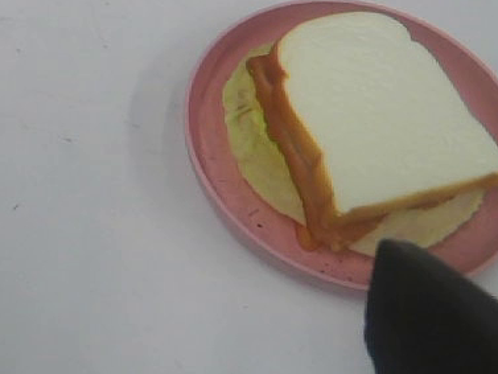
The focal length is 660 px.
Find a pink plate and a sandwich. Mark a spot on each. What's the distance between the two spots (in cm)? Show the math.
Pink plate: pixel (267, 230), depth: about 37.7 cm
Sandwich: pixel (355, 136), depth: about 36.5 cm
Gap across the image: about 7.2 cm
Depth gap = 37.7 - 36.5 = 1.2 cm
Total distance = sqrt(gap across the image^2 + depth gap^2) = sqrt(7.2^2 + 1.2^2) = 7.3 cm
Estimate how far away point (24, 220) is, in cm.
38.4
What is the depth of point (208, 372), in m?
0.340
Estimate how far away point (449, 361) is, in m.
0.093
